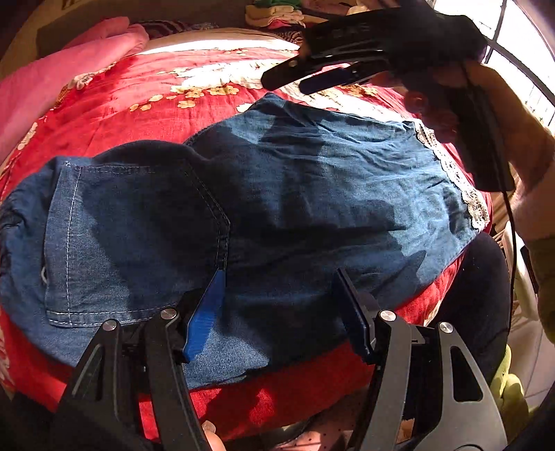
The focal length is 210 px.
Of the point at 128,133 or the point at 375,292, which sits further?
the point at 128,133

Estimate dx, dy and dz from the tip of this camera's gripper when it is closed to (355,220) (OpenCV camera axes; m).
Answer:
(0.054, -0.036, 0.010)

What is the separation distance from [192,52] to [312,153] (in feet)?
1.818

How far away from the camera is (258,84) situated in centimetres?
27.6

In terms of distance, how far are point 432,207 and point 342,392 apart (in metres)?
0.190

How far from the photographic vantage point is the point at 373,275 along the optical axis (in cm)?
12.5

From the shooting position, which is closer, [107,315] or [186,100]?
[107,315]

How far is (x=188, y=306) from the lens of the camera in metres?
0.078

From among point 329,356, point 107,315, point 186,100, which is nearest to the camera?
point 107,315

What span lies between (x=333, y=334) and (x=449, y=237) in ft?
0.539

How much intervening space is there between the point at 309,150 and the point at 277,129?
0.035 metres

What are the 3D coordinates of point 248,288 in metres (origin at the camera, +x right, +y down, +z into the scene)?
(-0.016, 0.037, 0.114)

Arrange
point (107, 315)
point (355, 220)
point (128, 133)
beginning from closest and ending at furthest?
point (107, 315)
point (355, 220)
point (128, 133)

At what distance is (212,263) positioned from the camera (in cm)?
11.4

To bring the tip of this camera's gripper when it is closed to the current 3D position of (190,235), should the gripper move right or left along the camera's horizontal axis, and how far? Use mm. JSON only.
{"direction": "left", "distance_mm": 49}

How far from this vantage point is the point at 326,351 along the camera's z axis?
113mm

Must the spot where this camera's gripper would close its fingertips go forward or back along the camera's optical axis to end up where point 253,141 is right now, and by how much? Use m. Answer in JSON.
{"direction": "forward", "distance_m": 0.026}

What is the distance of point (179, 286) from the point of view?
0.104m

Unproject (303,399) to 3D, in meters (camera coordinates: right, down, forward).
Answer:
(0.017, 0.114, 0.102)

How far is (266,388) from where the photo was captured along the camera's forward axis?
0.322 feet

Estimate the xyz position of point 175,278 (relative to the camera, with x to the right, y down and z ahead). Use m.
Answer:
(-0.056, 0.031, 0.106)

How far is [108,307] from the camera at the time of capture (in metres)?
0.086

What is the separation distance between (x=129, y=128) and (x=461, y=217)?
0.402m

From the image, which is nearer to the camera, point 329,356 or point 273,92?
point 329,356

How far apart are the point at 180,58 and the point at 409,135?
1.688 ft

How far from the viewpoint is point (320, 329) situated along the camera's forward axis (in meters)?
0.110

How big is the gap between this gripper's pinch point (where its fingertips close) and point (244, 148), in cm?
8.9
